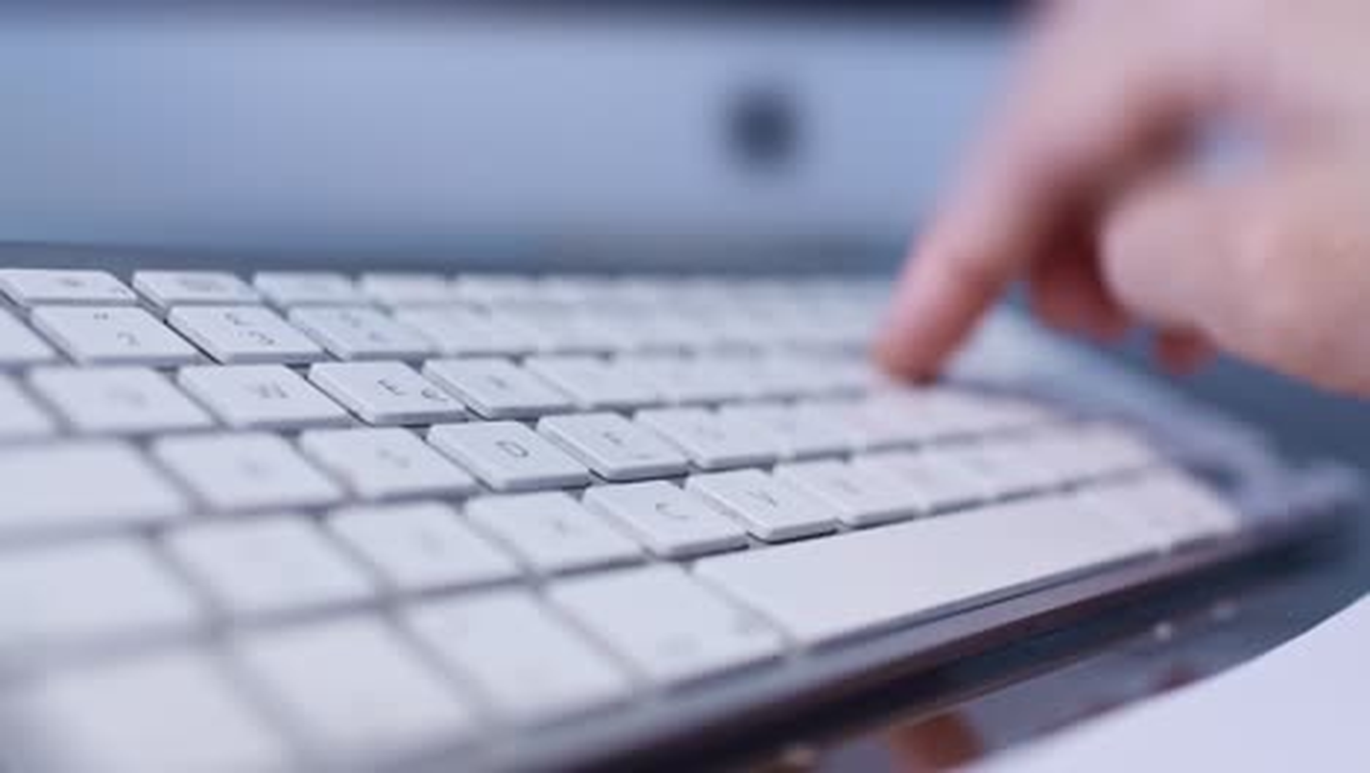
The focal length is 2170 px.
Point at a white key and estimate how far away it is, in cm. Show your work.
Pixel: (917, 569)
Edge pixels: (701, 575), (1140, 540)
Apparent size = sqrt((1140 - 701)^2 + (575 - 540)^2) = 440 px
Actual size ≈ 6.6 cm
Distance = focal length * actual size / apparent size = 2170 * 6.6 / 440 = 32.5 cm
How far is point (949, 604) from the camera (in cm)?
31.8
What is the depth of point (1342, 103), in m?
0.428
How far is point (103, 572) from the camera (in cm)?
25.5
